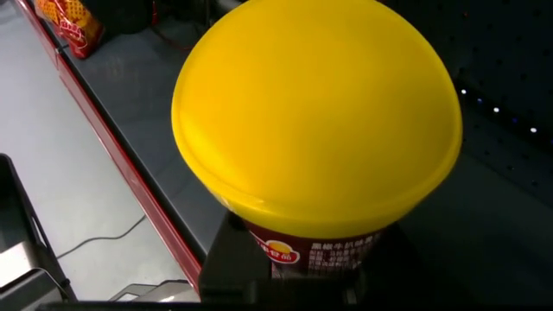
which nearer point (143,187) vs point (440,263):
point (440,263)
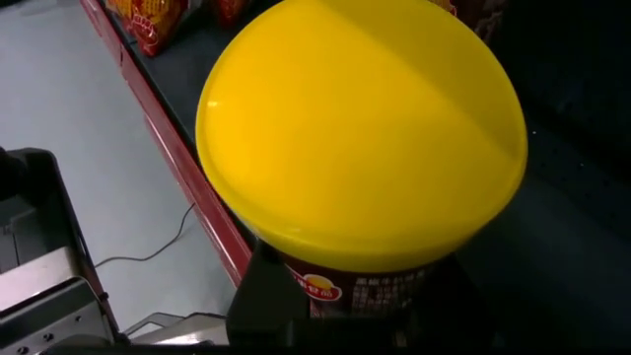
which nearer point (524,196) vs point (24,200):
point (524,196)
